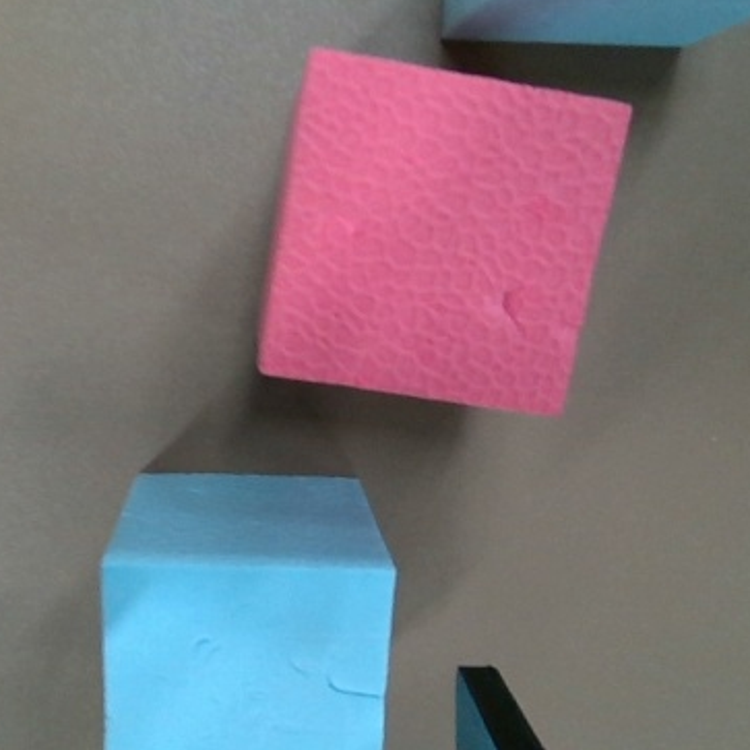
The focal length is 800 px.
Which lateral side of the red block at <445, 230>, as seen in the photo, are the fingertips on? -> Left
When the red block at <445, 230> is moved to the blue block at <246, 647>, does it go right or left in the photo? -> Left
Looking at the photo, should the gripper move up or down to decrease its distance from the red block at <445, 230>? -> Up
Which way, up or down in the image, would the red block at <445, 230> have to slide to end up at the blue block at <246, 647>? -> Down
